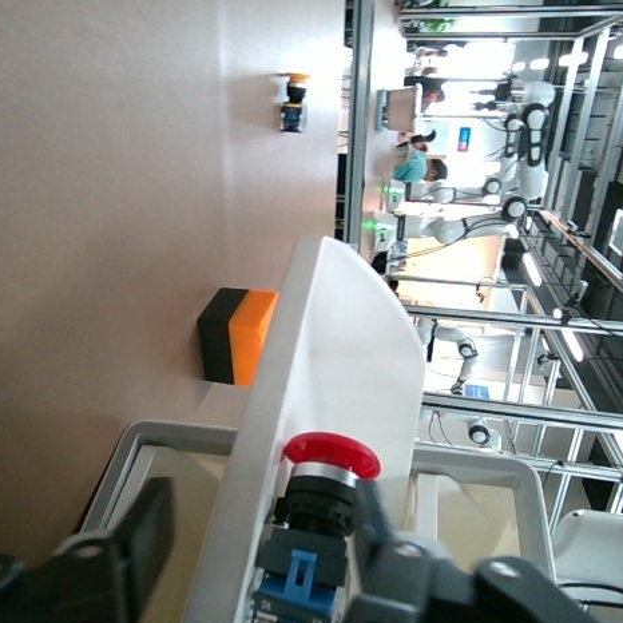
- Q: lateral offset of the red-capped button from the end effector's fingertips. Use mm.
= right by 23
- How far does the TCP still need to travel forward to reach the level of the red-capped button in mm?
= 20
